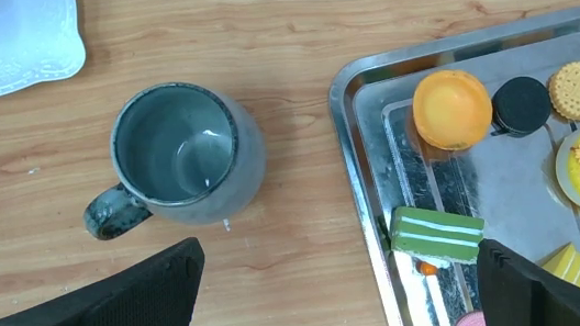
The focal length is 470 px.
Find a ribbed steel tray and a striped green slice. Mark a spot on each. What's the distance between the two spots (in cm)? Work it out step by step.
Ribbed steel tray: pixel (359, 96), depth ≈ 39.0 cm
Striped green slice: pixel (436, 235), depth ≈ 35.0 cm
Gap across the image ≈ 12.5 cm
Depth gap = 39.0 − 35.0 = 4.0 cm
Distance = √(gap across the image² + depth gap²) = √(12.5² + 4.0²) = 13.1 cm
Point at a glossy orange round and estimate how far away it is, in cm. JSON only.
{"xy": [450, 109], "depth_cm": 36.6}
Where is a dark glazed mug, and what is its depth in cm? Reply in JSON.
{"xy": [186, 150], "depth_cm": 37.3}
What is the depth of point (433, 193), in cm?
38.3
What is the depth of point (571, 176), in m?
0.368
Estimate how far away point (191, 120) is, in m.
0.353
